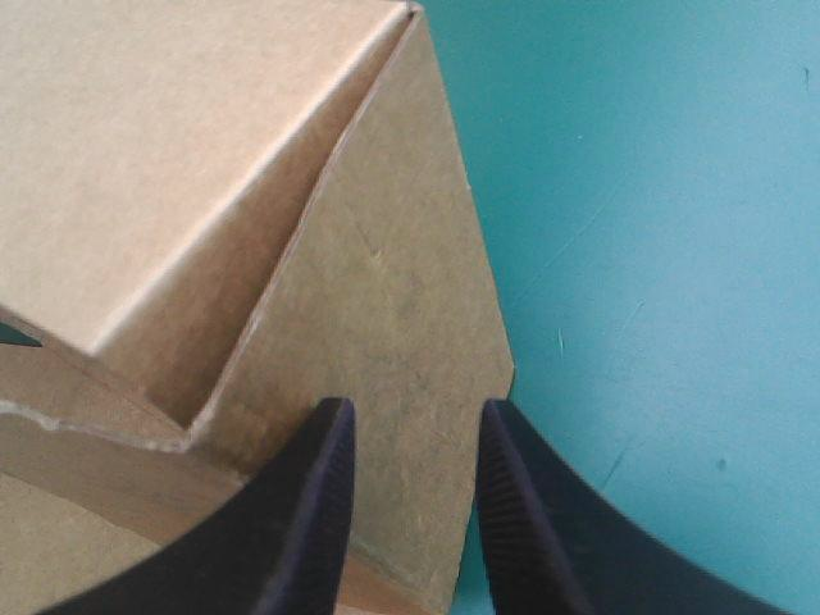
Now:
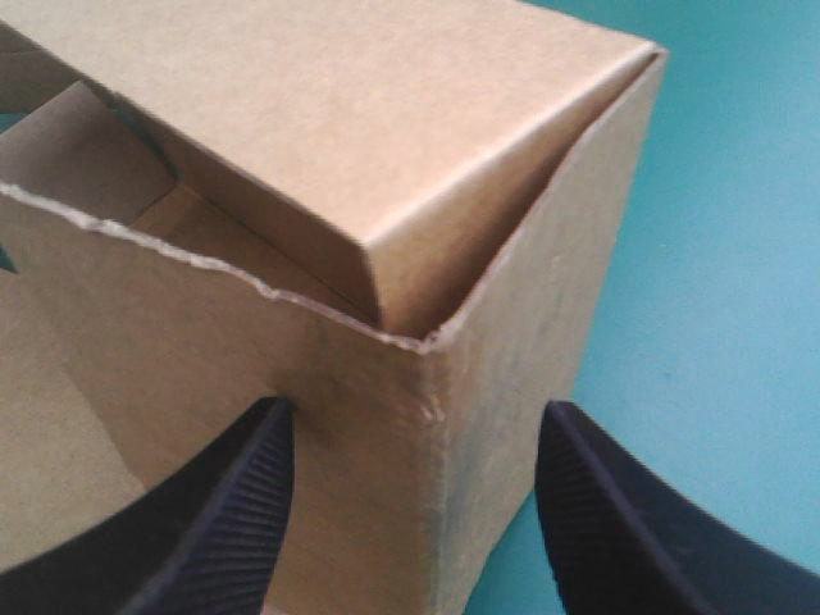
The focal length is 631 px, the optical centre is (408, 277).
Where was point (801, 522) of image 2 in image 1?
[759, 383]
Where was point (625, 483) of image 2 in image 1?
on the gripper
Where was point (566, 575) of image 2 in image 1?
on the gripper
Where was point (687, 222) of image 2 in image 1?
[599, 111]
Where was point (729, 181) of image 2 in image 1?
[634, 53]
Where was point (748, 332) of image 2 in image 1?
[678, 208]
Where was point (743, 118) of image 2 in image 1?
out of view
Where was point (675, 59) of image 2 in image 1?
out of view
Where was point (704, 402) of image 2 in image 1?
[646, 292]
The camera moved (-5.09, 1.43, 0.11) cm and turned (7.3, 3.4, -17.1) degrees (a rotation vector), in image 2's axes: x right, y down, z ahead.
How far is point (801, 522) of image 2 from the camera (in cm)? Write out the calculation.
In image 1: (759, 383)
Lens distortion: small
Without the rotation = (759, 383) rotated by (-7.3, -3.4, 17.1) degrees = (666, 558)
Disparity in x = 666 - 801 = -135 px
Pixels from centre = 666 - 408 = 258 px
Depth = (focal length * move right - pixels from centre * move ahead) / disparity = (631 * (-5.09) - 258 * 0.11) / (-135) = (-3211.79 - 28.38) / (-135) = -3240.17 / (-135) = 24.0 cm
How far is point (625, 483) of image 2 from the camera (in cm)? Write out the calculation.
In image 1: it moves with the camera, so can't triangulate
Depth by eye ≈ 8.9 cm
